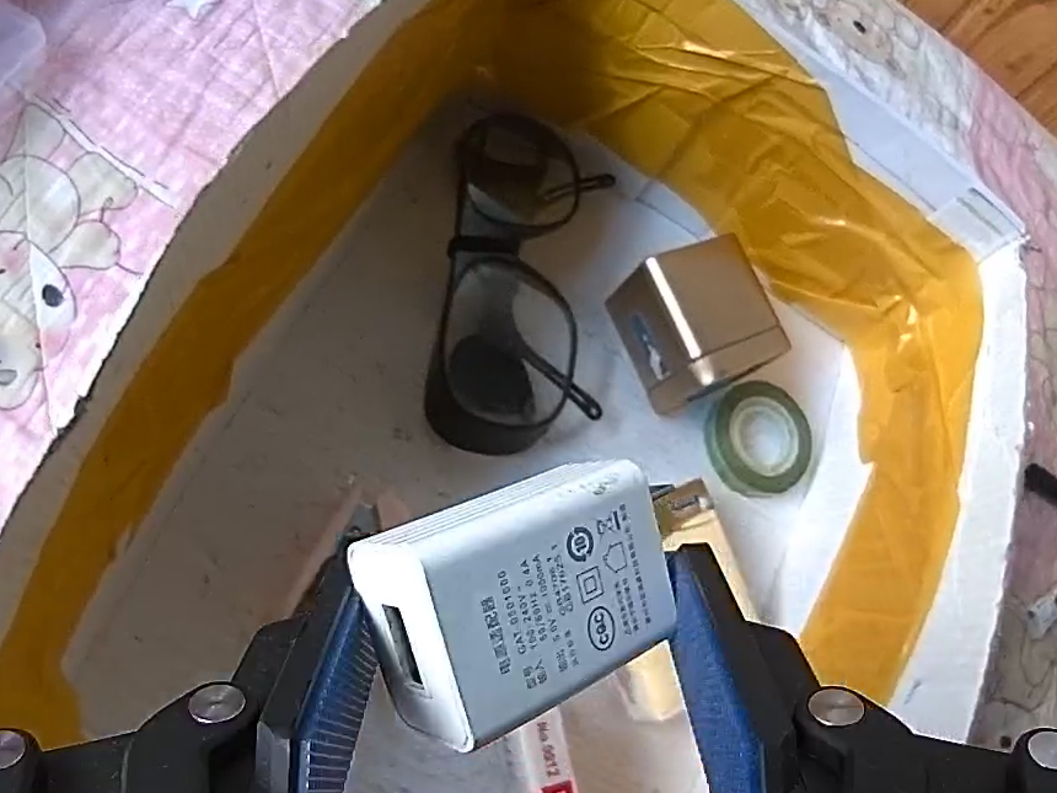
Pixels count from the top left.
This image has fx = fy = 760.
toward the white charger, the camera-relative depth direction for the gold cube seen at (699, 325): closer
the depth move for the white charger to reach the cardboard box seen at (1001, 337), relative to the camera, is farther
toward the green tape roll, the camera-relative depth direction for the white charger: farther
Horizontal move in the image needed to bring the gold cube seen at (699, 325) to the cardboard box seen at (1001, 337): right.
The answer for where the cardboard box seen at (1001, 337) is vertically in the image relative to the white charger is up.
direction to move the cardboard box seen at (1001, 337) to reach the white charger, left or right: left
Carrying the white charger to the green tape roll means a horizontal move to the right in the frame.
